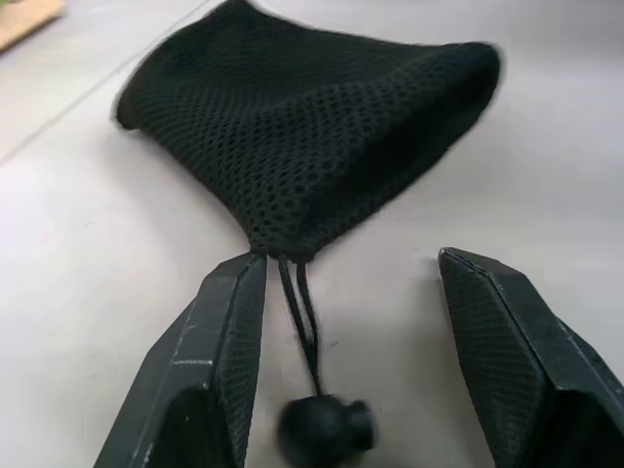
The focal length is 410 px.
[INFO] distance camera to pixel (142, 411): 2.2 inches
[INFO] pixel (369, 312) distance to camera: 3.9 inches
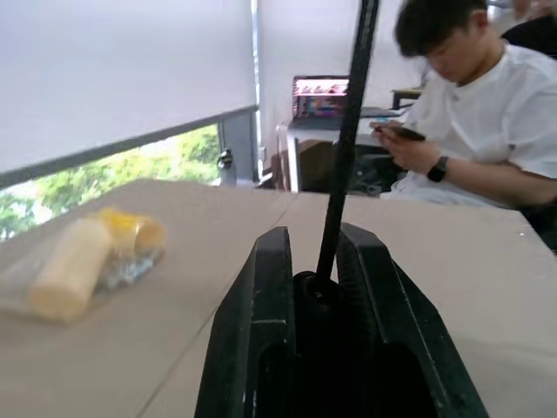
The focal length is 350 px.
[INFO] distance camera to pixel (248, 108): 59.4 inches
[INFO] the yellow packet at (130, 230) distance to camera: 16.5 inches
